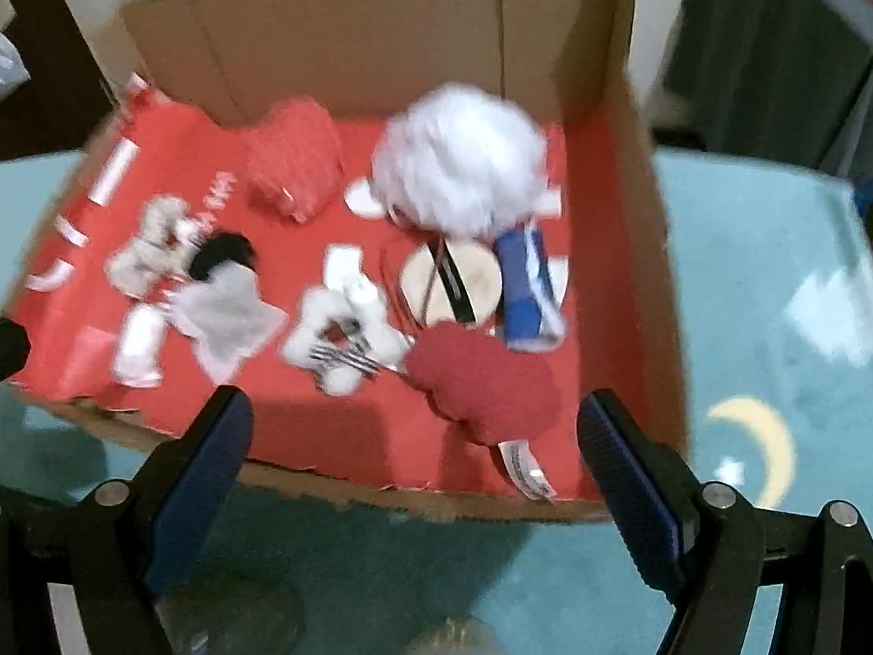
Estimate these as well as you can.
Suppose the gripper picks items starting from the bottom of the frame and working up. Which of the dark red plush at x=501, y=392 or the white fluffy toy at x=462, y=161 does it pick first?
the dark red plush
If each object's y is its pixel distance from the top edge of the image, which is farther from zero, the dark red plush at x=501, y=392 or the white fluffy toy at x=462, y=161?
the dark red plush
